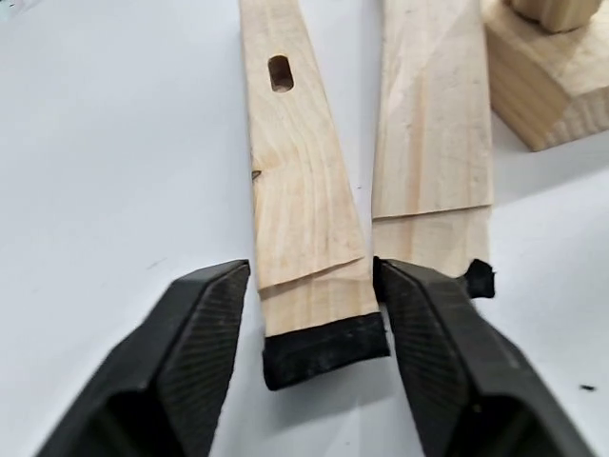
- Tell me the distance between pixel (x=343, y=239) and pixel (x=220, y=345).
A: 53 millimetres
B: 19 millimetres
C: 32 millimetres
D: 12 millimetres
- A
- Say which is more distant from the camera: pixel (x=304, y=117) or pixel (x=220, y=345).
A: pixel (x=304, y=117)
B: pixel (x=220, y=345)
- A
- how far away is pixel (x=368, y=431) from the camera in this shot
A: 47 millimetres
B: 94 millimetres
C: 67 millimetres
- B
- For pixel (x=184, y=297) and pixel (x=389, y=230), whose distance to the camera is larger?
A: pixel (x=389, y=230)
B: pixel (x=184, y=297)
- A
- Please tell me the depth of pixel (x=343, y=239) as seen from the camera.
A: 102 millimetres
B: 67 millimetres
- A
- How much distance separates the camera from pixel (x=461, y=88)?
A: 120 millimetres
B: 81 millimetres
- A
